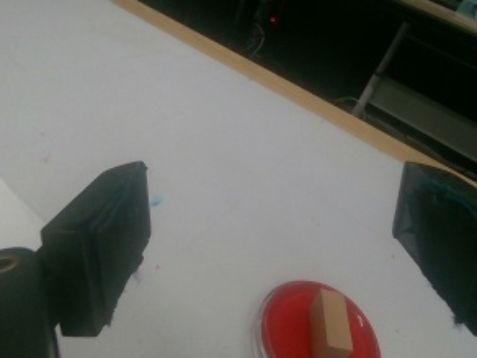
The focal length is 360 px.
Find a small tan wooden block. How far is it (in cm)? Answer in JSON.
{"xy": [332, 340], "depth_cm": 18.9}
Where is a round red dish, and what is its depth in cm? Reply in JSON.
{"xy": [285, 345], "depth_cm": 20.4}
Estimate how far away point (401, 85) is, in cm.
161.2
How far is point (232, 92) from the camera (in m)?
0.455
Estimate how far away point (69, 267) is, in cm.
6.4
